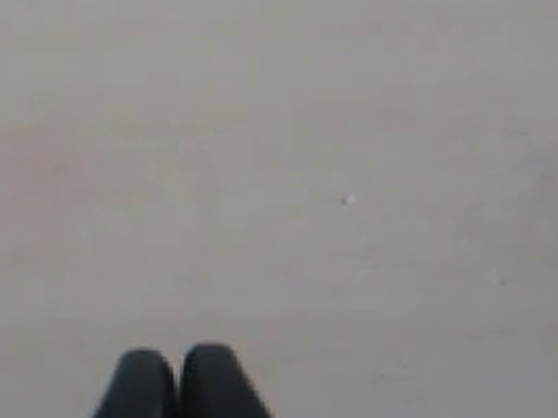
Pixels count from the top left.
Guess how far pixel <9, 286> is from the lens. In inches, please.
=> about 15.5 inches
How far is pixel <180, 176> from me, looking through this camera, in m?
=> about 0.450 metres
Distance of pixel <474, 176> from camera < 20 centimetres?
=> no
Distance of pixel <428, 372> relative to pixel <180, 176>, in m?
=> about 0.144 metres
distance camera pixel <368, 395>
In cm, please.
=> about 35.6 centimetres
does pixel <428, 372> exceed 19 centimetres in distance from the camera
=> yes
